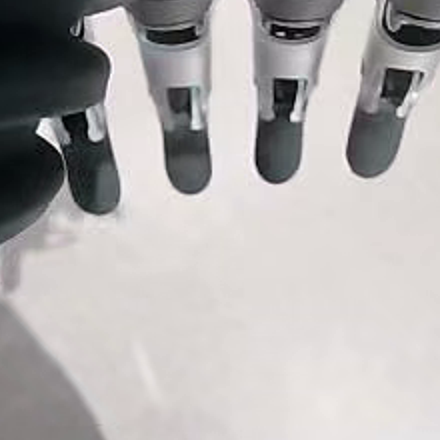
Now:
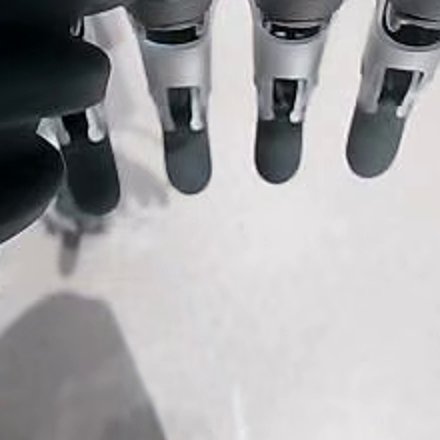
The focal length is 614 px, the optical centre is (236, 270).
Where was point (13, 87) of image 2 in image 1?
on the gripper
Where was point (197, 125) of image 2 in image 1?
on the gripper
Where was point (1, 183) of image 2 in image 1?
on the gripper
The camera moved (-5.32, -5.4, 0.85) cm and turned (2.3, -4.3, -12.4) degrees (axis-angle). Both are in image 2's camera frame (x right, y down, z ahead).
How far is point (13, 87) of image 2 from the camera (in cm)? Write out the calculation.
In image 1: it moves with the camera, so can't triangulate
Depth ≈ 6.0 cm
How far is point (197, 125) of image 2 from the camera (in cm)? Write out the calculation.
In image 1: it moves with the camera, so can't triangulate
Depth ≈ 17.0 cm
